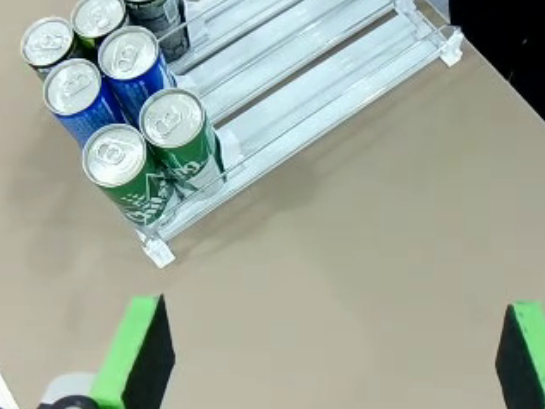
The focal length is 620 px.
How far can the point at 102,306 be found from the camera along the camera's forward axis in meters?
0.57

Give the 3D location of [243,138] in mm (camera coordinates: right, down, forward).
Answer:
(-29, -65, 607)

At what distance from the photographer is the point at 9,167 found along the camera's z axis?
62.5 centimetres

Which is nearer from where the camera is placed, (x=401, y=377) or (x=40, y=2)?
(x=401, y=377)

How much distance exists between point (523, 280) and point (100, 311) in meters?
0.40

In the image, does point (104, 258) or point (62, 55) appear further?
point (104, 258)

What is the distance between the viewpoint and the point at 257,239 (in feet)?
1.90

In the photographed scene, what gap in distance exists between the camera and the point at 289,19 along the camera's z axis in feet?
2.12

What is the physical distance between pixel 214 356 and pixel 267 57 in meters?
0.31

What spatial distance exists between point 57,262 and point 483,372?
1.368 feet

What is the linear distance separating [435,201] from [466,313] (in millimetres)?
111

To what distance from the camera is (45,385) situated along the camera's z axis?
0.55 metres

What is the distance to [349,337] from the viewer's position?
0.55 metres

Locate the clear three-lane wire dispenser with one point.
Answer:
[322, 12]

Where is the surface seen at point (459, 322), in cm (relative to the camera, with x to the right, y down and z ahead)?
(16.9, 11.0, 54.0)

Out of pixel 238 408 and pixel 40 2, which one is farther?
pixel 40 2

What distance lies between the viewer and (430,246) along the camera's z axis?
0.56 meters

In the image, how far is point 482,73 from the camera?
613 mm
